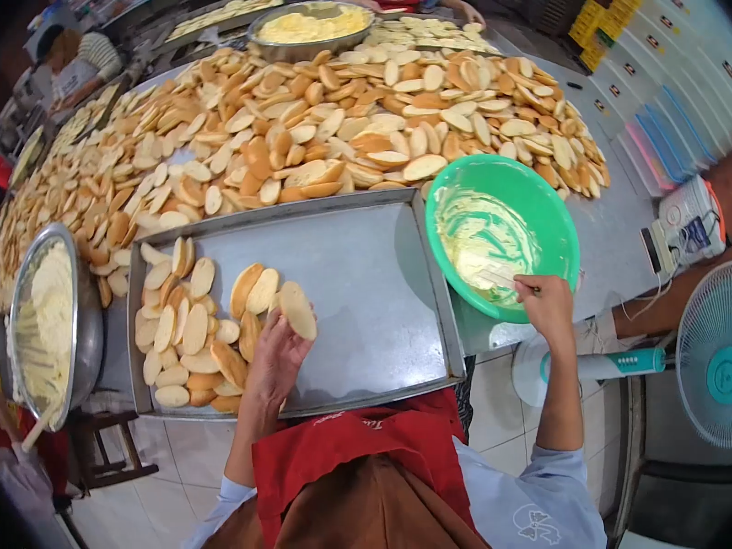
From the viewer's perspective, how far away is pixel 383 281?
0.508 metres

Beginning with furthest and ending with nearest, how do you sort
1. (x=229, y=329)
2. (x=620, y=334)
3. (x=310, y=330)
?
(x=620, y=334) → (x=229, y=329) → (x=310, y=330)

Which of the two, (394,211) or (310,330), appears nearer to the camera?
(310,330)

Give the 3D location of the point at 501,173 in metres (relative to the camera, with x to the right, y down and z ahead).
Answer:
(0.266, -0.198, 0.482)

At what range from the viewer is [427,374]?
467 millimetres

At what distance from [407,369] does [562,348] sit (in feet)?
0.866

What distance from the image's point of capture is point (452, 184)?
0.471 m

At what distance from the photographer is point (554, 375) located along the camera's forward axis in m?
0.295

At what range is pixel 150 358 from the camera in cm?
40.2

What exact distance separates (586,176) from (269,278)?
2.688 ft

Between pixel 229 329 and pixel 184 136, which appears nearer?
pixel 229 329

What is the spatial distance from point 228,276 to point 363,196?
29.8 centimetres

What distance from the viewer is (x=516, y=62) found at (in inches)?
21.30

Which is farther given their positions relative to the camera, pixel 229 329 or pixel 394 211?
pixel 394 211

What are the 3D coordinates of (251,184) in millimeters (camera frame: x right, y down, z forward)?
(-225, -175, 502)

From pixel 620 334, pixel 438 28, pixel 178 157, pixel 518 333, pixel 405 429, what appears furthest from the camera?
pixel 620 334

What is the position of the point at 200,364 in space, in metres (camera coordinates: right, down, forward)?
(-0.276, 0.151, 0.394)

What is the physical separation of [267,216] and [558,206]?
57.8cm

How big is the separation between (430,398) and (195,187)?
0.626 metres

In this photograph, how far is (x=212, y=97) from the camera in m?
0.569

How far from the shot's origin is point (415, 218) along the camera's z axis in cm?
54.9

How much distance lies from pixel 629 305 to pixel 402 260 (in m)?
1.081

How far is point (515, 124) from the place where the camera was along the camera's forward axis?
54.4cm
